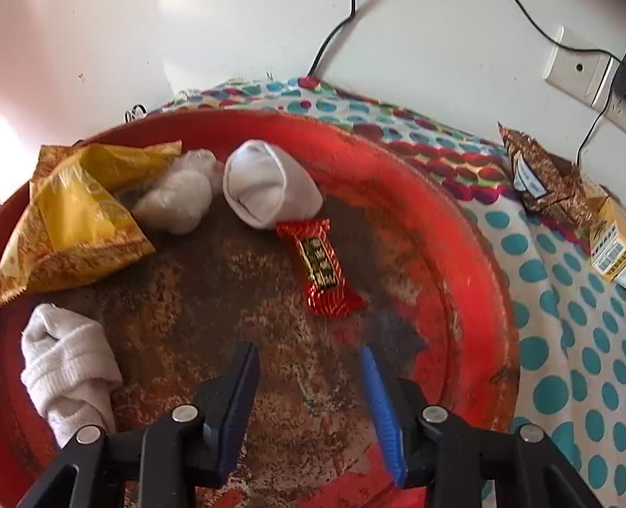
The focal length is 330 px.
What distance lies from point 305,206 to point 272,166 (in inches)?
1.27

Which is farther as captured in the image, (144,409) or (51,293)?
(51,293)

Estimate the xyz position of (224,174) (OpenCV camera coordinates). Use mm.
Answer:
(-57, -52, 206)

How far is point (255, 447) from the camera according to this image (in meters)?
0.128

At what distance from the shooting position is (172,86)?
0.446 metres

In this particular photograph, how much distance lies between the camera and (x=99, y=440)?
5.8 centimetres

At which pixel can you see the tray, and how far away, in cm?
(472,267), 18.4 cm

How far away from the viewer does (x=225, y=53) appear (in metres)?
0.396

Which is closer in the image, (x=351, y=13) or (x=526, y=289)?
(x=526, y=289)

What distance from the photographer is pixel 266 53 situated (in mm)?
389

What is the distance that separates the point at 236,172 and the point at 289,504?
0.598ft

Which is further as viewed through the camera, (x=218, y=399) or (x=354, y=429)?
(x=354, y=429)

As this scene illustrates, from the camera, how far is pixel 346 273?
0.202 meters

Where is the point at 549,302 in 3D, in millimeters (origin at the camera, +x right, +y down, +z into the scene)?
(166, 33, 188)

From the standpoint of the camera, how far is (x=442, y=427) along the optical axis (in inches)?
2.68

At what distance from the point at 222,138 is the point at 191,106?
10.4 centimetres

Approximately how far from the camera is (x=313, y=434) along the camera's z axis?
5.32 inches

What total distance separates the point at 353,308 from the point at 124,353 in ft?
0.413
